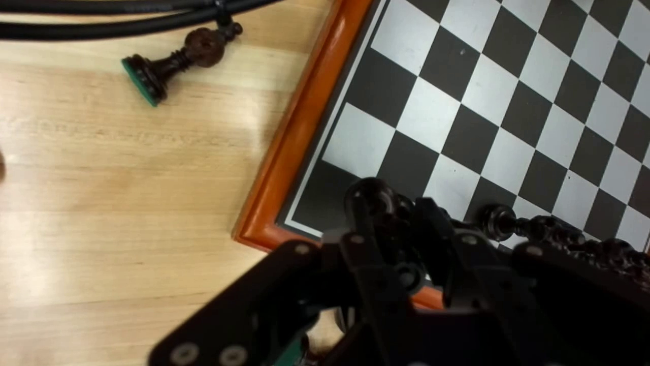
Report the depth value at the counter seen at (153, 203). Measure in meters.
Approx. 0.221 meters

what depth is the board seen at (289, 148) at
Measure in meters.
Approx. 0.226 meters

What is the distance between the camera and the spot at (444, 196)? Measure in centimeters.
Approx. 26.4 centimeters

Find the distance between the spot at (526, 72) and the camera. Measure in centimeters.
Approx. 28.0 centimeters

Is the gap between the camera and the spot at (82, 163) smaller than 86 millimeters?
No

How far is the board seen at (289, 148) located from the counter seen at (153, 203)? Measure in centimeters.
Approx. 8.7 centimeters

